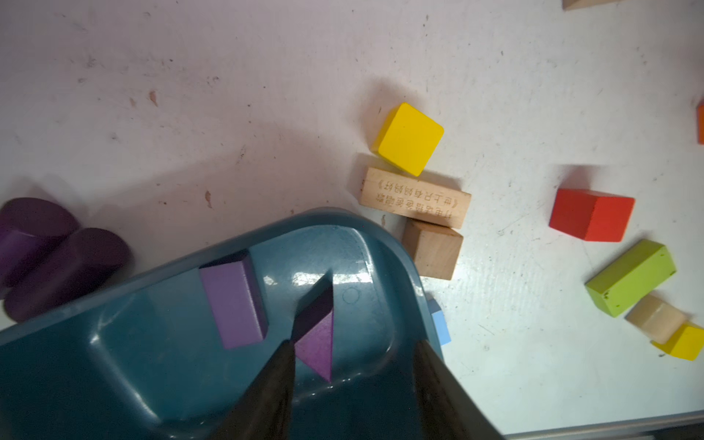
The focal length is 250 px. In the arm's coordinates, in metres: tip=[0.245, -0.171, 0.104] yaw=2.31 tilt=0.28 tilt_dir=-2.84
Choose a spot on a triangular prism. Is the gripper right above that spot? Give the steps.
Triangular prism: at (316, 342)
Spot straight below the gripper: (338, 259)
Offset right in the image ≈ -0.017 m
Offset up in the image ≈ -0.045 m
Image right, in the arm's axes = (cos(yaw), sin(yaw)) = (cos(2.31), sin(2.31)) = (-0.674, 0.739)
Image up, in the arm's axes = (-sin(yaw), cos(yaw)) = (-0.739, -0.674)
Move = offset right · image right + offset up · image up = -0.017 · (-0.674, 0.739) + (-0.045) · (-0.739, -0.674) = (0.045, 0.018) m
Target = tip + move = (0.245, -0.171) + (0.045, 0.018) = (0.290, -0.153) m
Distance to move = √(0.045² + 0.018²) = 0.048 m
Lined up (within 0.02 m)? 0.048 ≥ 0.02, so no
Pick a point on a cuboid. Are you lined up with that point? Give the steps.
Cuboid: at (232, 305)
Spot straight below the gripper: (338, 259)
Offset right in the image ≈ -0.073 m
Offset up in the image ≈ -0.023 m
Image right, in the arm's axes = (cos(yaw), sin(yaw)) = (cos(2.31), sin(2.31)) = (-0.674, 0.739)
Image up, in the arm's axes = (-sin(yaw), cos(yaw)) = (-0.739, -0.674)
Move = offset right · image right + offset up · image up = -0.073 · (-0.674, 0.739) + (-0.023) · (-0.739, -0.674) = (0.066, -0.038) m
Target = tip + move = (0.245, -0.171) + (0.066, -0.038) = (0.311, -0.209) m
Distance to move = √(0.066² + (-0.038)²) = 0.076 m
Lined up (within 0.02 m)? 0.076 ≥ 0.02, so no
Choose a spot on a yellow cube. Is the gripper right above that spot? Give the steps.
Yellow cube: at (408, 138)
Spot straight below the gripper: (338, 259)
Offset right in the image ≈ 0.039 m
Offset up in the image ≈ 0.080 m
Image right, in the arm's axes = (cos(yaw), sin(yaw)) = (cos(2.31), sin(2.31)) = (-0.674, 0.739)
Image up, in the arm's axes = (-sin(yaw), cos(yaw)) = (-0.739, -0.674)
Move = offset right · image right + offset up · image up = 0.039 · (-0.674, 0.739) + 0.080 · (-0.739, -0.674) = (-0.085, -0.025) m
Target = tip + move = (0.245, -0.171) + (-0.085, -0.025) = (0.160, -0.196) m
Distance to move = √((-0.085)² + (-0.025)²) = 0.089 m
Lined up (within 0.02 m)? 0.089 ≥ 0.02, so no
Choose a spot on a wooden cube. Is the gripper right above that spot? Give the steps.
Wooden cube: at (432, 249)
Spot straight below the gripper: (338, 259)
Offset right in the image ≈ 0.059 m
Offset up in the image ≈ 0.015 m
Image right, in the arm's axes = (cos(yaw), sin(yaw)) = (cos(2.31), sin(2.31)) = (-0.674, 0.739)
Image up, in the arm's axes = (-sin(yaw), cos(yaw)) = (-0.739, -0.674)
Move = offset right · image right + offset up · image up = 0.059 · (-0.674, 0.739) + 0.015 · (-0.739, -0.674) = (-0.051, 0.033) m
Target = tip + move = (0.245, -0.171) + (-0.051, 0.033) = (0.194, -0.138) m
Distance to move = √((-0.051)² + 0.033²) = 0.061 m
Lined up (within 0.02 m)? 0.061 ≥ 0.02, so no
